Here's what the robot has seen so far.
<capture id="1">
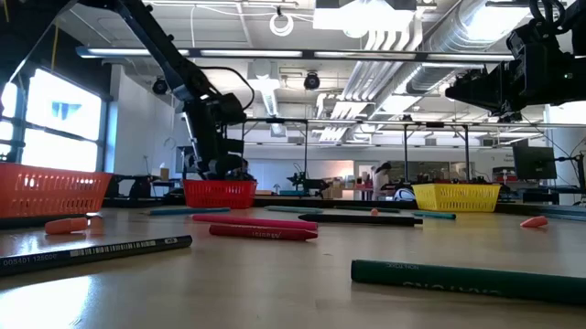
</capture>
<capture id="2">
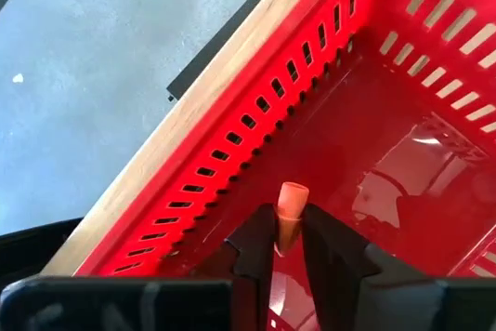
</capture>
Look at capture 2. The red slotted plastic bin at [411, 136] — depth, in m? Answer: 0.123 m.
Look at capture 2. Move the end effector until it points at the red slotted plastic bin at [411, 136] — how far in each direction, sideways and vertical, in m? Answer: 0.050 m right, 0.025 m up.
